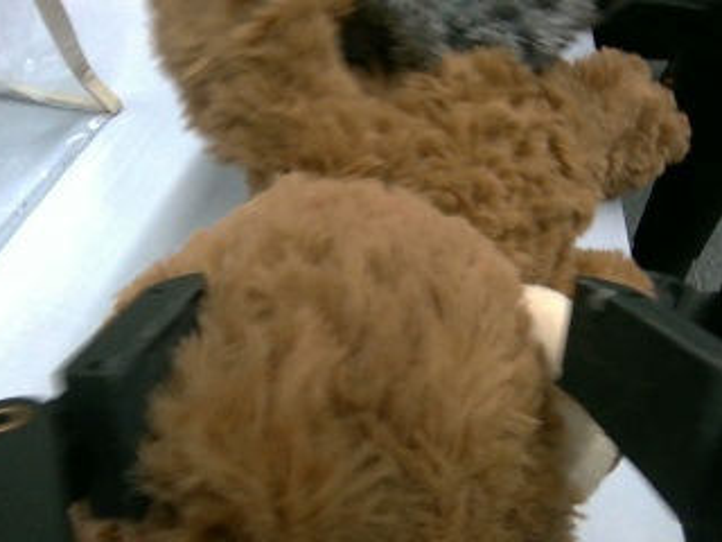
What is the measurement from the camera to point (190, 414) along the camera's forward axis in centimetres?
7.1

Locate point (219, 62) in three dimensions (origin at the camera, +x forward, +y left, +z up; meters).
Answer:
(0.157, 0.046, 0.068)

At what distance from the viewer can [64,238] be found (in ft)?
0.782

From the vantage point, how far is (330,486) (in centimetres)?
7.2

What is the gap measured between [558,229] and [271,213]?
111 millimetres

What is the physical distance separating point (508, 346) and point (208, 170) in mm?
221

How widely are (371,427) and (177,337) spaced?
33 millimetres

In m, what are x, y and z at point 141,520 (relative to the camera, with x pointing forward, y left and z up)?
(0.067, 0.031, -0.035)

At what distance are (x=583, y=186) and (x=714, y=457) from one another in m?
0.119

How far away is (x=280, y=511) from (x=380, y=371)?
2.6cm

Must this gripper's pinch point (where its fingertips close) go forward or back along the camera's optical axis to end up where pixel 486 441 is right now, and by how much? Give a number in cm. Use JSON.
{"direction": "back", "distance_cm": 3.1}

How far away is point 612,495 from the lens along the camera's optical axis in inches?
7.19

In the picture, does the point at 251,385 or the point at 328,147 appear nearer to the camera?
the point at 251,385

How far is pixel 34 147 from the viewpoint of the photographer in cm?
27.4

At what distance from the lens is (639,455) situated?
0.079m

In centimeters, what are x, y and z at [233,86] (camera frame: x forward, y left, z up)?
(15.8, 4.2, 6.0)

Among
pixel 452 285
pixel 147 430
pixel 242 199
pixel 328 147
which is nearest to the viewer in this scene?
pixel 147 430

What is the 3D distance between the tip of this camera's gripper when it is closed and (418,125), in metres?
0.069

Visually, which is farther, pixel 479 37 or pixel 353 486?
pixel 479 37

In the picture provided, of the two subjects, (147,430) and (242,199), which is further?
(242,199)

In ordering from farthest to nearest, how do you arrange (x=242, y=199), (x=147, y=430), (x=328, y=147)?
(x=242, y=199) → (x=328, y=147) → (x=147, y=430)

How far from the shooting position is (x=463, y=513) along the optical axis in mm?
79

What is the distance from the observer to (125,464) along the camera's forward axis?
64 millimetres

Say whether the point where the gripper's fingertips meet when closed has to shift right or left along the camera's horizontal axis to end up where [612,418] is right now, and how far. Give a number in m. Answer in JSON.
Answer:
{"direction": "right", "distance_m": 0.037}

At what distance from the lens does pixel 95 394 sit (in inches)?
2.37

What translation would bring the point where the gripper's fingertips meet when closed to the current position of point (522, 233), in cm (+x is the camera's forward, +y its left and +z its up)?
(4.7, -4.7, 2.0)
